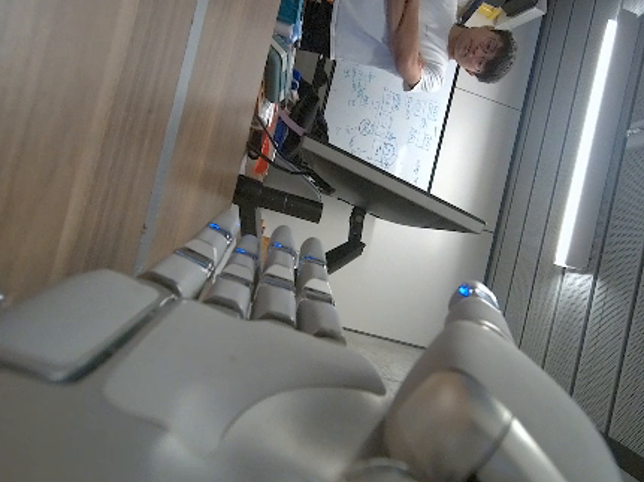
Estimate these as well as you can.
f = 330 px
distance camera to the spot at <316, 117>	168.9 cm
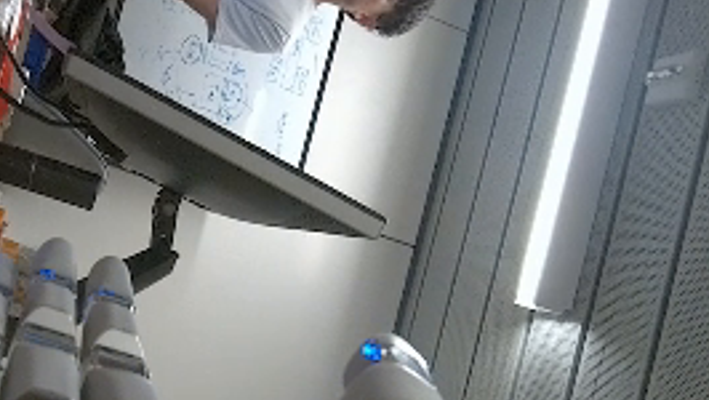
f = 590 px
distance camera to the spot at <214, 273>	231.6 cm
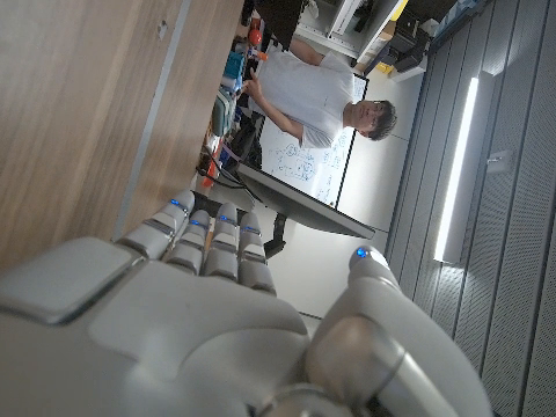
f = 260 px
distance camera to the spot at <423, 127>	242.6 cm
